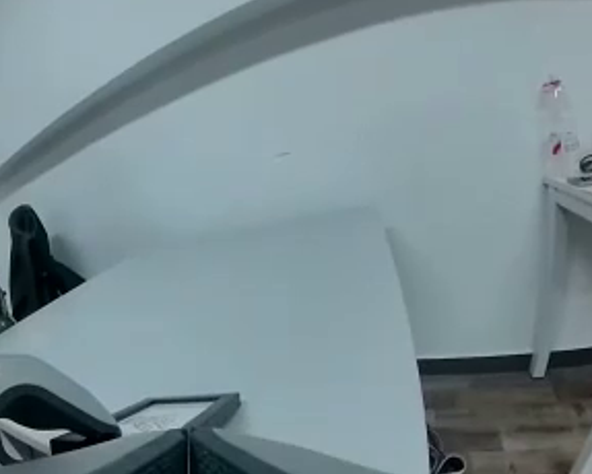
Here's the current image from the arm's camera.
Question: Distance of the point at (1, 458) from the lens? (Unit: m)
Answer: It's about 0.098 m away.

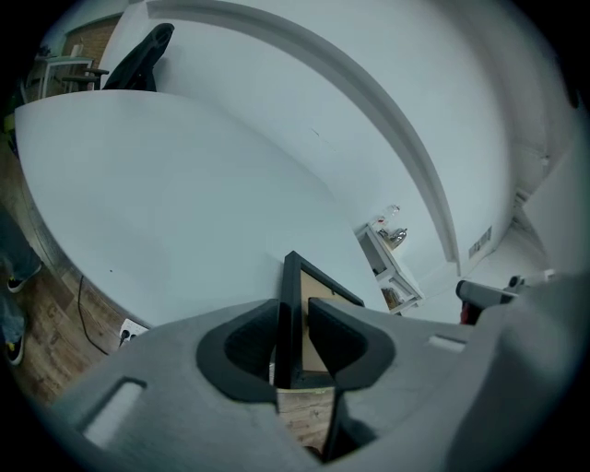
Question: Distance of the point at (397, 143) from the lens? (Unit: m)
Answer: It's about 0.798 m away.

